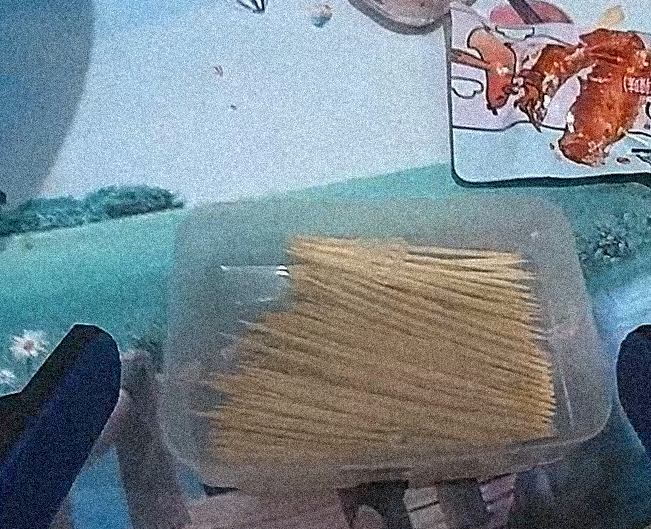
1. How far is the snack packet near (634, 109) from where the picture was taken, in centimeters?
18.3 centimeters.
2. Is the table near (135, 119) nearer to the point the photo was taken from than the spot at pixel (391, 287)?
No.
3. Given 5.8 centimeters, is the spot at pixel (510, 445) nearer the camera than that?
No.
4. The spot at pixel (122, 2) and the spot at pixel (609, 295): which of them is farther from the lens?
The spot at pixel (122, 2).
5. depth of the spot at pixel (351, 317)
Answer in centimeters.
15.1 centimeters.
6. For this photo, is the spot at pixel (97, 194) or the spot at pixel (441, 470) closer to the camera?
The spot at pixel (441, 470).
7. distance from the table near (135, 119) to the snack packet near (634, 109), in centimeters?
16.9 centimeters.
